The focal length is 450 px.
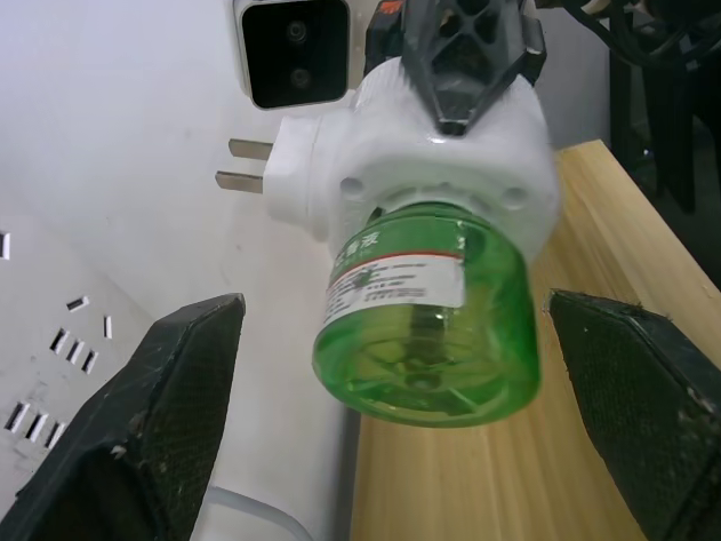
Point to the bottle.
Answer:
(432, 329)

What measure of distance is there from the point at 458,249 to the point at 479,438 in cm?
28.5

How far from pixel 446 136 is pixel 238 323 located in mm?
58

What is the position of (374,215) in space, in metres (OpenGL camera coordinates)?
(0.003, 0.013, -0.109)

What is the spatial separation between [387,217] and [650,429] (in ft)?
0.19

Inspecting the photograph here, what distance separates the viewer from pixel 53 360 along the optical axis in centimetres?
13.9

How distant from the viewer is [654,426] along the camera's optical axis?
68 millimetres

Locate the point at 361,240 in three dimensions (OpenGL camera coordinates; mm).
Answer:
(0, 6, -90)

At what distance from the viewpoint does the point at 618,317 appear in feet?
0.26

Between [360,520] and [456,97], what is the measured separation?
12.32 inches

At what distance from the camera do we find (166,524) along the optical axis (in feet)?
0.21

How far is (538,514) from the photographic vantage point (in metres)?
0.28

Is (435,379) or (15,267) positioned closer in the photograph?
(435,379)

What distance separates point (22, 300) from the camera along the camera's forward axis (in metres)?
0.13

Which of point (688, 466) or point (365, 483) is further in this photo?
point (365, 483)

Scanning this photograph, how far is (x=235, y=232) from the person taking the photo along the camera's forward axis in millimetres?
306

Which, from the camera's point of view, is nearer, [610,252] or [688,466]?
[688,466]

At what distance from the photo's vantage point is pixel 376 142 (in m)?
0.10
